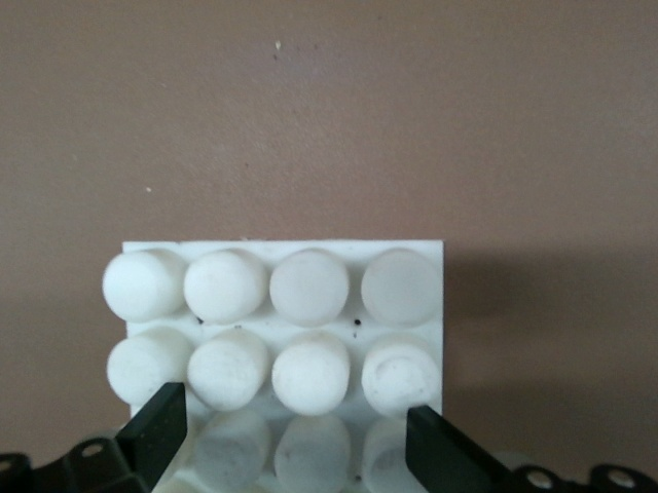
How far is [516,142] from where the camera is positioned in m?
0.15

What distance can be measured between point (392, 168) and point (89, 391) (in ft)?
0.55

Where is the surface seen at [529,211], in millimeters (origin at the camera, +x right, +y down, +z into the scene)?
(76, -14, 152)

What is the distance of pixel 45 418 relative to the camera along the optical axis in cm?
18.3

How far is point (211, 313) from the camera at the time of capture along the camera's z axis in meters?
0.14

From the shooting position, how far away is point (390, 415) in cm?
13.1

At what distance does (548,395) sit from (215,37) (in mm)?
198

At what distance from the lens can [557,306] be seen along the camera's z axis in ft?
0.50

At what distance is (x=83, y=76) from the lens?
173 millimetres

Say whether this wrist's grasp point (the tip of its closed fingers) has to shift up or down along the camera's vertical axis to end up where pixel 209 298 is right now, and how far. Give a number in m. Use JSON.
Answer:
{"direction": "up", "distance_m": 0.043}

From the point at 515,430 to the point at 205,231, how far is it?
15.0cm

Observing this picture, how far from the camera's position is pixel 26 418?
18.4 cm

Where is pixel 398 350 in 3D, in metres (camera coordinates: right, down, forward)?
(0.022, 0.033, 0.128)

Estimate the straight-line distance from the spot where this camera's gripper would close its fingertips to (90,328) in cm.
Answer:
10.2

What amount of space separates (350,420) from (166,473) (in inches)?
2.67

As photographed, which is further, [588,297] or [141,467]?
[588,297]

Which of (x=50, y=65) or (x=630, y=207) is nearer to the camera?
(x=630, y=207)

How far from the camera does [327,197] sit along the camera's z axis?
16.2 cm

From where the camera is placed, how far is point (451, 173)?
0.15 metres

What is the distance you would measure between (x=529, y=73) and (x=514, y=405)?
129mm

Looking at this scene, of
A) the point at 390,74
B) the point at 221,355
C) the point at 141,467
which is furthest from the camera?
the point at 390,74

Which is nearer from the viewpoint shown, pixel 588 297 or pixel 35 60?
pixel 588 297

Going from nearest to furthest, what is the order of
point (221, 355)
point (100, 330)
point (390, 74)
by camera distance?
point (221, 355) < point (390, 74) < point (100, 330)

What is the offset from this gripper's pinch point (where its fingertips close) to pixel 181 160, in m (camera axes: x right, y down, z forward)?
(-0.053, -0.097, 0.005)

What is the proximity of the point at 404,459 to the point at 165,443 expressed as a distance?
0.08 meters

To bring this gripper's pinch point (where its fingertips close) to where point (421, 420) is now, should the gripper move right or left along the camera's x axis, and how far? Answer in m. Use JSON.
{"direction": "right", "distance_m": 0.038}

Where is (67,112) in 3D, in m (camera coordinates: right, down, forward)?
(-0.117, -0.060, 0.175)
